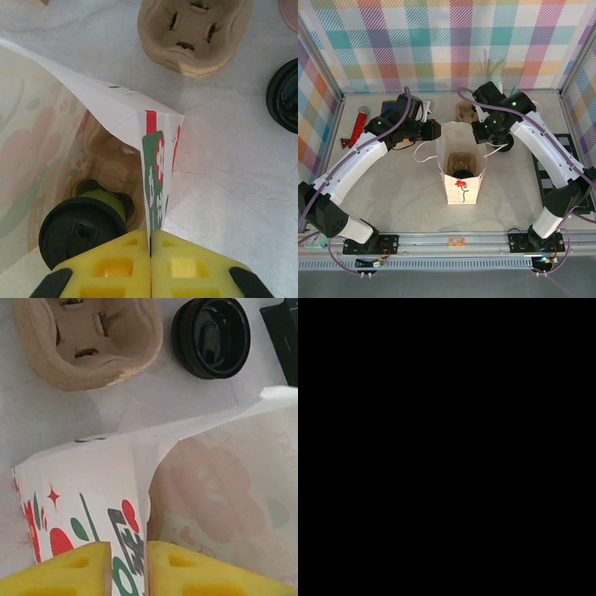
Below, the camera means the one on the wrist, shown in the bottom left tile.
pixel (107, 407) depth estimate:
38 centimetres.
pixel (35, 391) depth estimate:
34 centimetres.
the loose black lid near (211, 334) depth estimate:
42 centimetres.
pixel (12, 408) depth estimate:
33 centimetres.
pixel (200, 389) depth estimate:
44 centimetres.
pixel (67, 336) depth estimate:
32 centimetres.
